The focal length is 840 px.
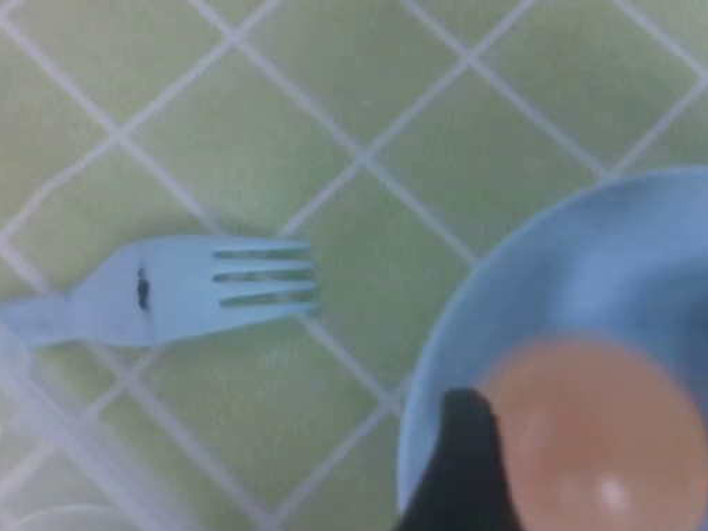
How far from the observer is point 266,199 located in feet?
0.760

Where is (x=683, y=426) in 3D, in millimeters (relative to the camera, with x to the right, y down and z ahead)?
(66, 33, 170)

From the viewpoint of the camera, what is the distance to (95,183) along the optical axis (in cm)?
23.5

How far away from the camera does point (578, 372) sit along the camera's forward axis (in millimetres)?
169

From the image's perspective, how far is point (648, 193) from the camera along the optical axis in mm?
185

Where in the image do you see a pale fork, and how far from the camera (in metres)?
(197, 288), 0.220 metres

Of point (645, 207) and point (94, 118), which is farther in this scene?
point (94, 118)

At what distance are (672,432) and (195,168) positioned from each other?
140mm

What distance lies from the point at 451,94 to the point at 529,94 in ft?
0.072

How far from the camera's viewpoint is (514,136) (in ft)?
0.771

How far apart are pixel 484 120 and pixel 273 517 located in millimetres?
121

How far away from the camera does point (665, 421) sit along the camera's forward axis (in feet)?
0.552

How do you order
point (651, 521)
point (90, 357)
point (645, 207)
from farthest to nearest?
point (90, 357) → point (645, 207) → point (651, 521)

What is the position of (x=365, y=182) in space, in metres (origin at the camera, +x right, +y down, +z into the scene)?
(0.003, -0.023, 0.232)

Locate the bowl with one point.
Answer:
(603, 264)

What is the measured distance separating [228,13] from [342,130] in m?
0.050

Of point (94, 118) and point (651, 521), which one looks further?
point (94, 118)

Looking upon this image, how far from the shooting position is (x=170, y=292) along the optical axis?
0.219 m

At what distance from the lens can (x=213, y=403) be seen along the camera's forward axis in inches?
8.46
